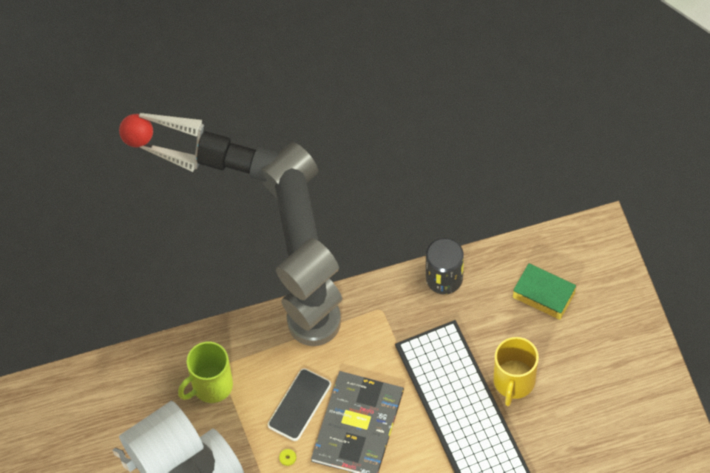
**Question:** Estimate how far from the lens the gear @ (289, 460) is. I need it in feet. Round it.
**Answer:** The camera is 14 feet from the gear @ (289, 460).

**Question:** If I'm looking through this camera, how far away is the keyboard @ (460, 402)? I need it in feet. Round it.
**Answer:** Estimated at 14 feet.

**Question:** Which has the lower depth value, the point at (310, 132) or the point at (376, 441)?
**Answer:** Going with the point at (376, 441).

**Question:** does the mug @ (515, 368) sit further than 30 feet away from the lens
Reply YES or NO.
**Answer:** NO

